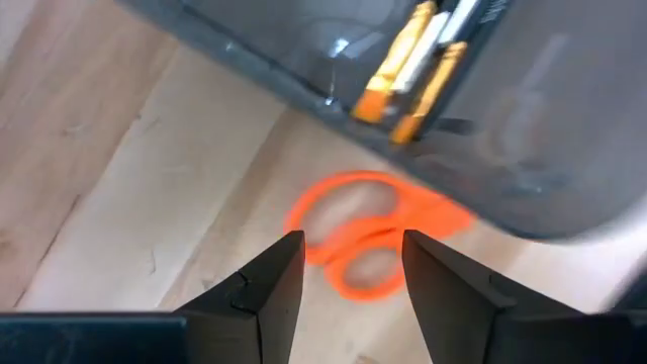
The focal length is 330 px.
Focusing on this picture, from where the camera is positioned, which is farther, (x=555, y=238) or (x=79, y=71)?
(x=555, y=238)

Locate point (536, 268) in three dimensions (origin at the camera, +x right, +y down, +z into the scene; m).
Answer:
(0.099, 0.039, 0.153)

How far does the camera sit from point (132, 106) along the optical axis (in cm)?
11.8

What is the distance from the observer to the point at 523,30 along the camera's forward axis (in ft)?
0.421

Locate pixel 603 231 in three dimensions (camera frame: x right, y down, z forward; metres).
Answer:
(0.131, 0.022, 0.153)

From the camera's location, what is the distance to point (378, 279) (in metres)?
0.146

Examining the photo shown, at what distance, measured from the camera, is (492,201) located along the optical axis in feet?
0.470

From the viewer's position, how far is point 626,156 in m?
0.145

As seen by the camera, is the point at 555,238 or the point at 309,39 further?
the point at 555,238

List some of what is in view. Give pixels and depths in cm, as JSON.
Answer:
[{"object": "orange scissors", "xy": [369, 235], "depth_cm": 14.0}]

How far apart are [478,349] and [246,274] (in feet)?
0.165

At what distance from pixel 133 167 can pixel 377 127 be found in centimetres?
9.5

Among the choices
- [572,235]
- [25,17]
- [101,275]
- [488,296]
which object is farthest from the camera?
[572,235]

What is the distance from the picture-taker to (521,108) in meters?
0.135

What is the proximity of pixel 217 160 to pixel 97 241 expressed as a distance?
5.8 cm

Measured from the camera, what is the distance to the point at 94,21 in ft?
0.363

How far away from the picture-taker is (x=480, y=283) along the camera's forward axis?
6.8 centimetres
